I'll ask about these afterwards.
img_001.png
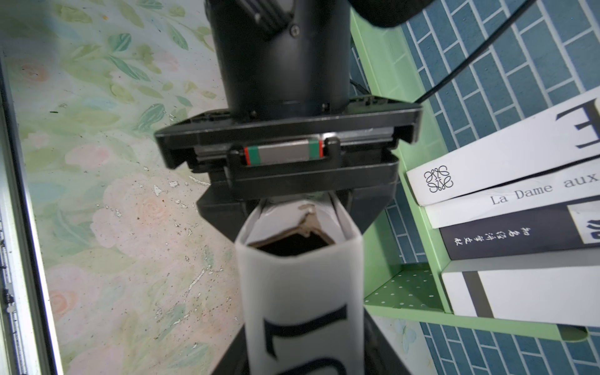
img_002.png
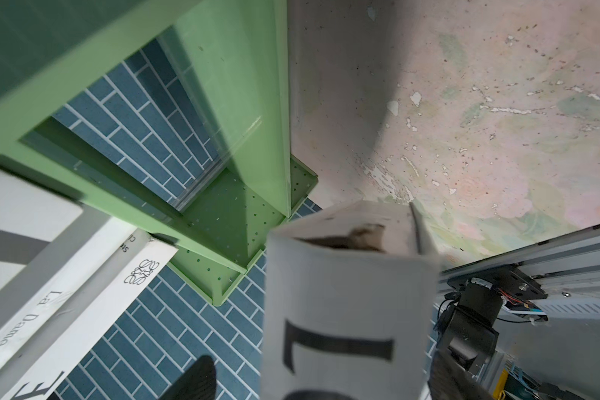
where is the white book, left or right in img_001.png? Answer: right
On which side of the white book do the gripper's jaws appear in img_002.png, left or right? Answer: right
